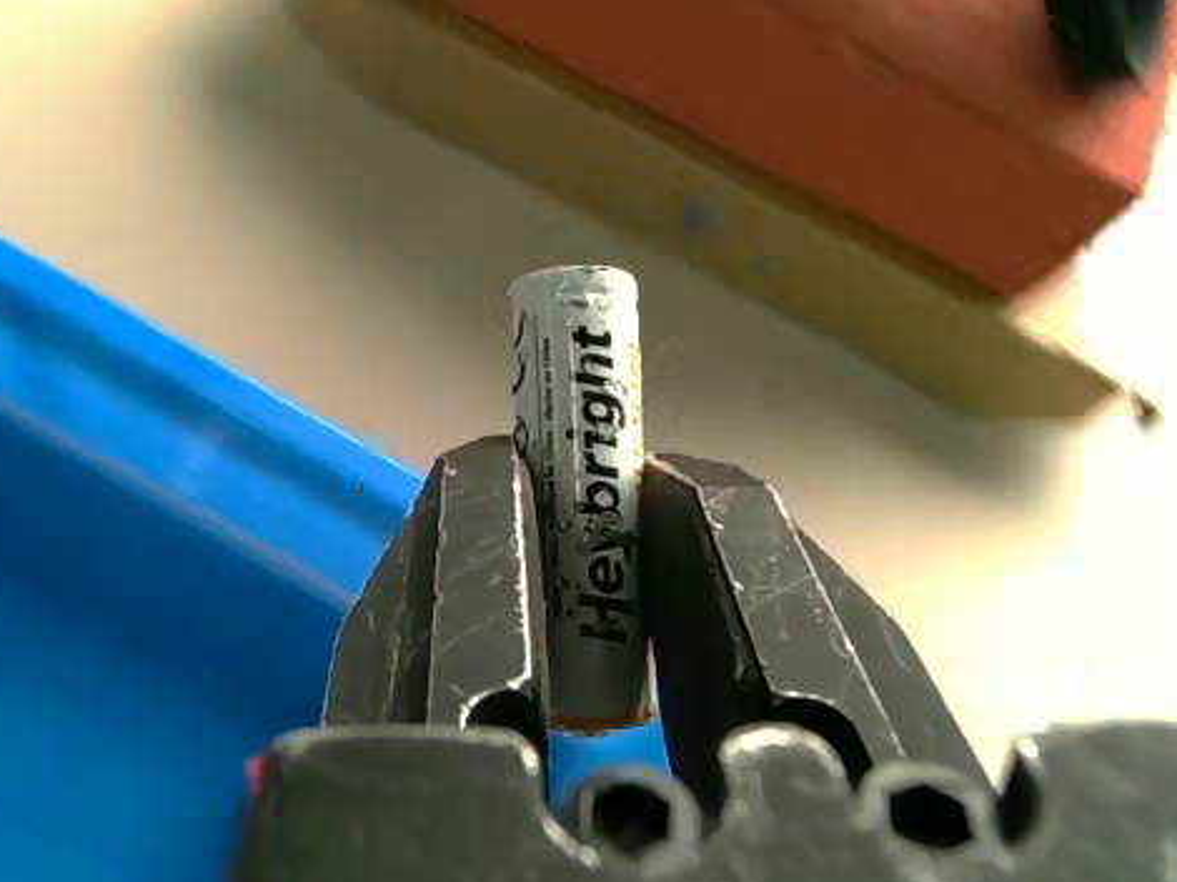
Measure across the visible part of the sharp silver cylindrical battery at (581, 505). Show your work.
True size: about 4.7 cm
Opposite edges: (573, 266), (589, 729)
Size in the image = sqrt((589 - 573)^2 + (729 - 266)^2) = 463 px
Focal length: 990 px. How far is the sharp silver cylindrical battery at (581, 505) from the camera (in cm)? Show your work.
Distance = focal length * true size / size in the image = 990 * 4.7 / 463 = 10.0 cm
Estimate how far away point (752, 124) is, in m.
0.265
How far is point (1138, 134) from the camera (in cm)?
23.8
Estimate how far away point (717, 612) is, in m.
0.072
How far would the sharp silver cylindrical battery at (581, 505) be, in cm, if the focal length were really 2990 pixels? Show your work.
Distance = focal length * true size / size in the image = 2990 * 4.7 / 463 = 30.4 cm
